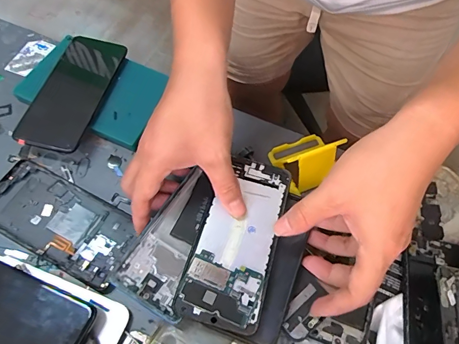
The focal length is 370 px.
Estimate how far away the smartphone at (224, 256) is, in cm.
34.3
